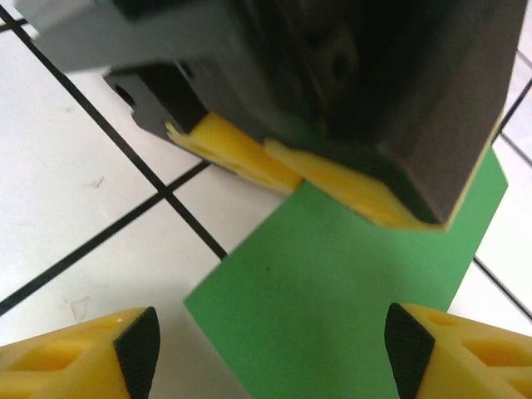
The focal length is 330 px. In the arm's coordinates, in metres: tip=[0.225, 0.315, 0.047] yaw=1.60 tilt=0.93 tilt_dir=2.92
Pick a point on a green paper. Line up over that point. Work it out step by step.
Green paper: pixel (293, 309)
Spot straight below the gripper: (242, 331)
Error right in the image ~ 0.021 m
Error up in the image ~ 0.008 m
Image right, in the arm's axes = (cos(yaw), sin(yaw)) = (cos(1.60), sin(1.60)) = (-0.029, 1.000)
Image up, in the arm's axes = (-sin(yaw), cos(yaw)) = (-1.000, -0.029)
Move = error right * image right + error up * image up = 0.021 * (-0.029, 1.000) + 0.008 * (-1.000, -0.029) = (-0.009, 0.021) m
Goal = tip + move = (0.225, 0.315) + (-0.009, 0.021) = (0.216, 0.336) m
Distance to move = sqrt((-0.009)**2 + 0.021**2) = 0.023 m
Lined up to begin with (within 0.02 m)? 0.023 >= 0.02, so no
